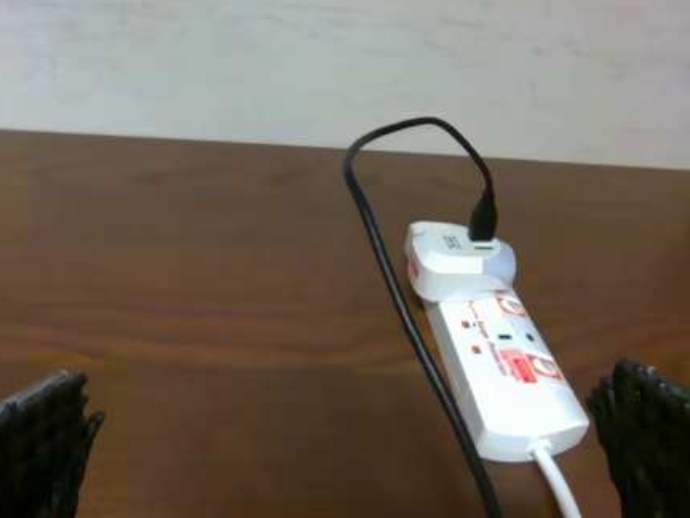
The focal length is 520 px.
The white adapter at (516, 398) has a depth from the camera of 28.1 centimetres.
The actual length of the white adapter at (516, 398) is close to 15.9 centimetres.
